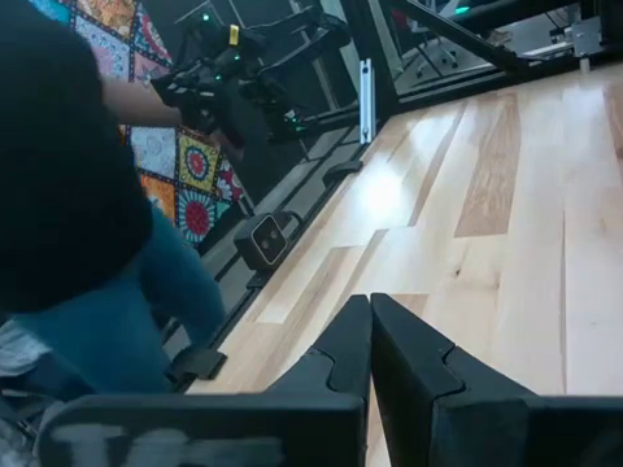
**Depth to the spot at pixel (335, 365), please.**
around 6.6 cm

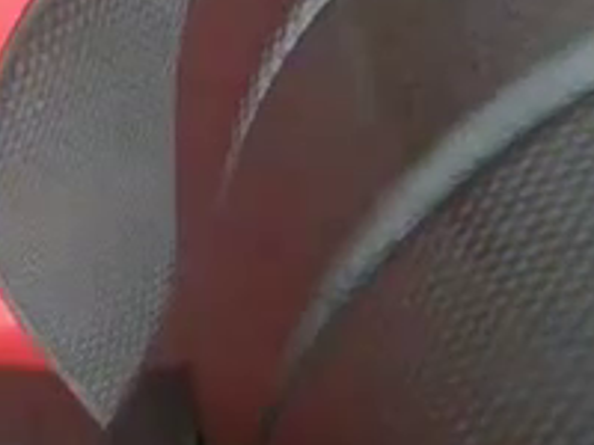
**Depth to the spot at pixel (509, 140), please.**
around 8.1 cm

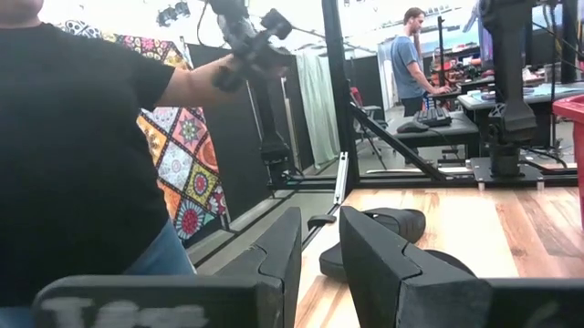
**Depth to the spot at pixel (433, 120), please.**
around 120.0 cm

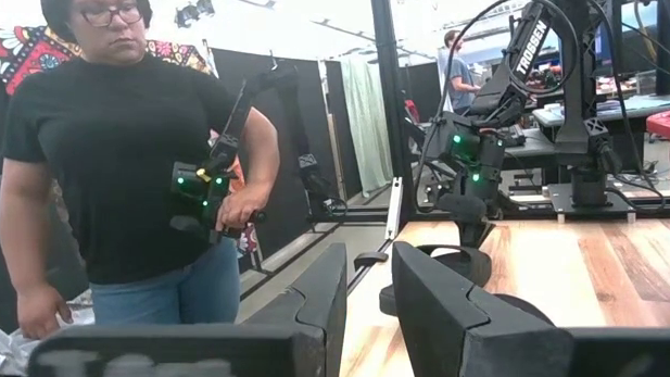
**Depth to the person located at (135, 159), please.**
around 69.6 cm

